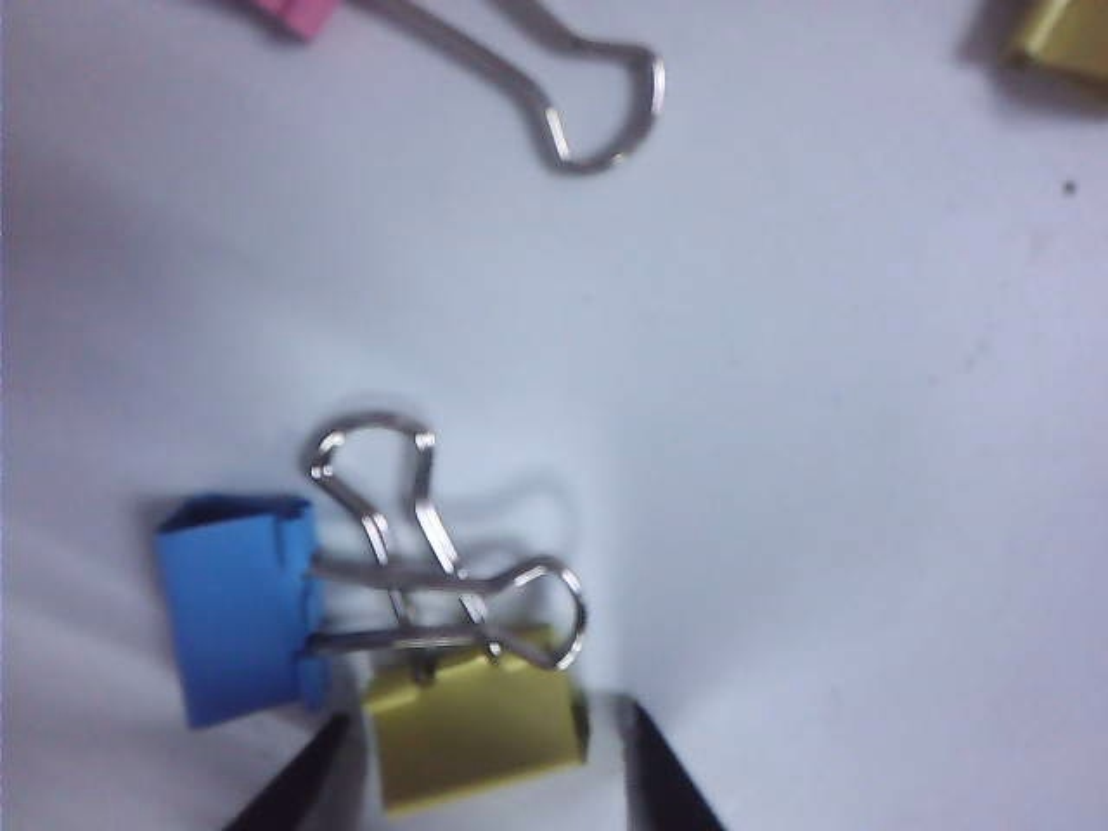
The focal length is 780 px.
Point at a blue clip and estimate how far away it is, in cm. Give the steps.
Pixel: (234, 606)
Edge pixels: (228, 495), (257, 711)
Apparent size = sqrt((257 - 228)^2 + (711 - 495)^2) = 218 px
Physical size: about 2.6 cm
Distance = focal length * physical size / apparent size = 780 * 2.6 / 218 = 9.3 cm
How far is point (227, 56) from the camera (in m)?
0.081
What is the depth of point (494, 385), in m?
0.091
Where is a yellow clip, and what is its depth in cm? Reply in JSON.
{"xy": [476, 736], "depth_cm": 9.4}
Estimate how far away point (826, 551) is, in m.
0.096
